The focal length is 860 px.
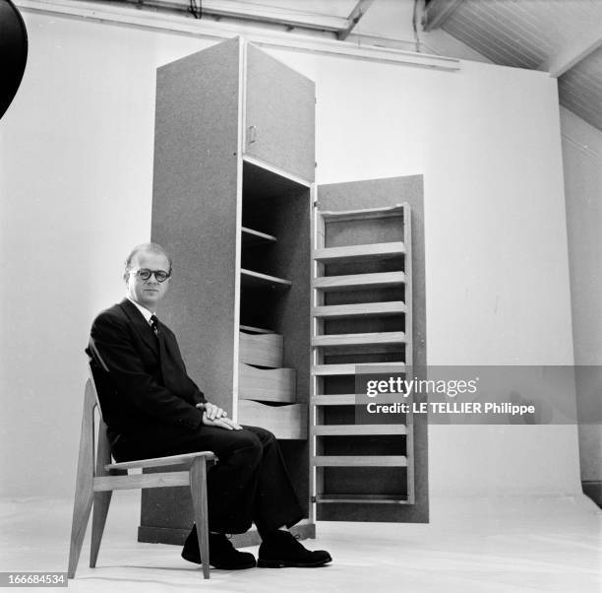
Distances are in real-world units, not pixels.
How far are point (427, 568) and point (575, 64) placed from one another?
4.97 m

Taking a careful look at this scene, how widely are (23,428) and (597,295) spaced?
4.33 meters

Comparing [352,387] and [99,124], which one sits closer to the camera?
[352,387]

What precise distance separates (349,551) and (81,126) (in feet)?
11.8

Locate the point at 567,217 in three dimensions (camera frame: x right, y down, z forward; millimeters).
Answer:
(2094, -623, 6797)

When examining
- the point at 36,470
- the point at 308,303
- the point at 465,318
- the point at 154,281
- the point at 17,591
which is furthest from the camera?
the point at 465,318

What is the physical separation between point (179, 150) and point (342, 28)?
3303mm

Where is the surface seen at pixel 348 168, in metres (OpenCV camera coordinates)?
(0.35, -0.93, 6.31)

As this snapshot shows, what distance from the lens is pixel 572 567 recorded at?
9.84 feet

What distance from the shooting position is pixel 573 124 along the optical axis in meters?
6.99

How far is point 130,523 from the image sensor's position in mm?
4473

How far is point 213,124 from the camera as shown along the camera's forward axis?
12.0ft

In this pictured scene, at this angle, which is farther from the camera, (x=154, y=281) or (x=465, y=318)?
(x=465, y=318)

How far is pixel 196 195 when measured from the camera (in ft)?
12.0

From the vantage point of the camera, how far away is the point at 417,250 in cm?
408

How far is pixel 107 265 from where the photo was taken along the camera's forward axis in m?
5.67

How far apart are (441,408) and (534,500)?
0.94 meters

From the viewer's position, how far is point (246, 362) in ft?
12.3

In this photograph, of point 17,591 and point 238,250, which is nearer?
point 17,591

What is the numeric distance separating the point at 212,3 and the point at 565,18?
2583mm

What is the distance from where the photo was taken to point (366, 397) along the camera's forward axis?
3961 mm

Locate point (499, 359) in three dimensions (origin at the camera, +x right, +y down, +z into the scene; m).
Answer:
(1.45, 0.46, 6.33)

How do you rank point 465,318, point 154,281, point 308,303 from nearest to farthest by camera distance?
point 154,281 → point 308,303 → point 465,318
